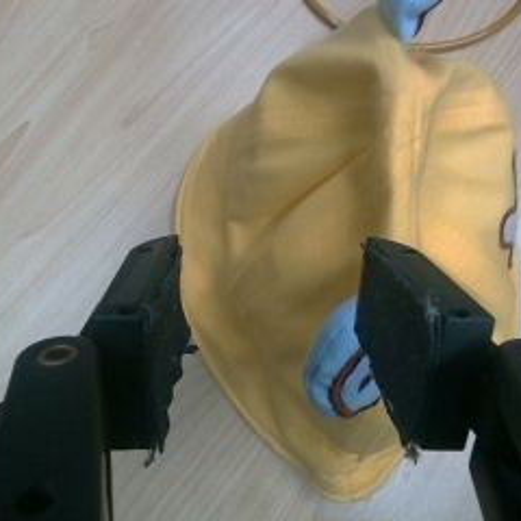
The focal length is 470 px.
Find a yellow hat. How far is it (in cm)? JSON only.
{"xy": [276, 185], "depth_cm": 20.2}
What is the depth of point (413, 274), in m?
0.086
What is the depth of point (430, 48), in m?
0.285
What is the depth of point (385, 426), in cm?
17.6
